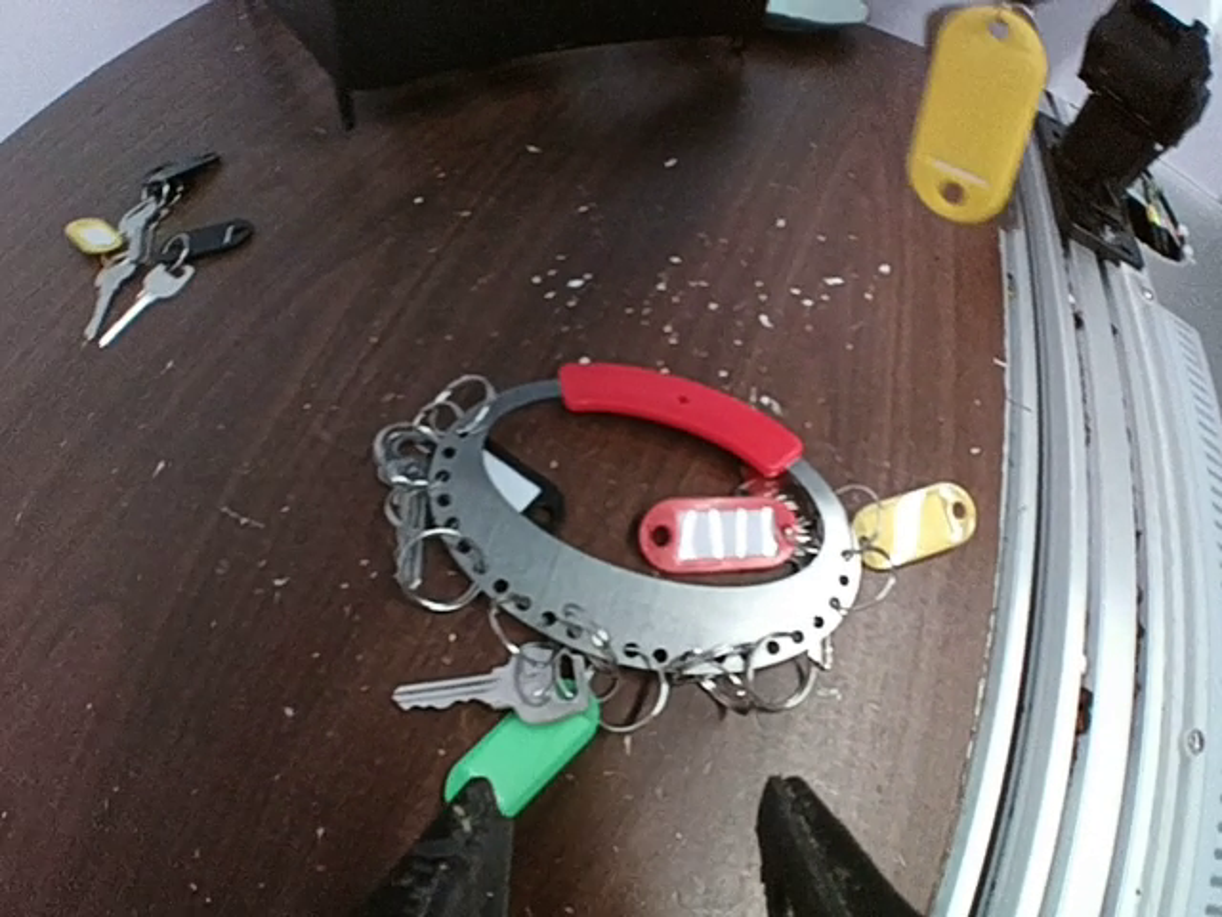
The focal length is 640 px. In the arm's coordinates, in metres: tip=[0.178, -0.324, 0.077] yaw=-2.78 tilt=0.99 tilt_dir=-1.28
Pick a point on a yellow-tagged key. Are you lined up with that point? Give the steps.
Yellow-tagged key: pixel (90, 234)
Spot straight below the gripper: (608, 815)
Error right in the image ≈ -0.270 m
Error up in the image ≈ 0.218 m
Image right, in the arm's axes = (cos(yaw), sin(yaw)) = (cos(-2.78), sin(-2.78)) = (-0.935, -0.354)
Image up, in the arm's axes = (-sin(yaw), cos(yaw)) = (0.354, -0.935)
Move = error right × image right + error up × image up = -0.270 × (-0.935, -0.354) + 0.218 × (0.354, -0.935) = (0.330, -0.108) m
Target = tip + move = (0.178, -0.324) + (0.330, -0.108) = (0.508, -0.432) m
Length of the move = √(0.330² + (-0.108)²) = 0.347 m
Lined up (within 0.02 m)? 0.347 ≥ 0.02, so no
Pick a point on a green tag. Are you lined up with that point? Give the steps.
Green tag: pixel (520, 755)
Spot straight below the gripper: (608, 815)
Error right in the image ≈ -0.023 m
Error up in the image ≈ 0.015 m
Image right, in the arm's axes = (cos(yaw), sin(yaw)) = (cos(-2.78), sin(-2.78)) = (-0.935, -0.354)
Image up, in the arm's axes = (-sin(yaw), cos(yaw)) = (0.354, -0.935)
Move = error right × image right + error up × image up = -0.023 × (-0.935, -0.354) + 0.015 × (0.354, -0.935) = (0.027, -0.006) m
Target = tip + move = (0.178, -0.324) + (0.027, -0.006) = (0.205, -0.330) m
Length of the move = √(0.027² + (-0.006)²) = 0.028 m
Lined up (within 0.02 m)? 0.028 ≥ 0.02, so no
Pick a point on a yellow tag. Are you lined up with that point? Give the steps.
Yellow tag: pixel (990, 62)
Spot straight below the gripper: (608, 815)
Error right in the image ≈ 0.059 m
Error up in the image ≈ 0.111 m
Image right, in the arm's axes = (cos(yaw), sin(yaw)) = (cos(-2.78), sin(-2.78)) = (-0.935, -0.354)
Image up, in the arm's axes = (-sin(yaw), cos(yaw)) = (0.354, -0.935)
Move = error right × image right + error up × image up = 0.059 × (-0.935, -0.354) + 0.111 × (0.354, -0.935) = (-0.016, -0.125) m
Target = tip + move = (0.178, -0.324) + (-0.016, -0.125) = (0.162, -0.449) m
Length of the move = √((-0.016)² + (-0.125)²) = 0.126 m
Lined up (within 0.02 m)? 0.126 ≥ 0.02, so no
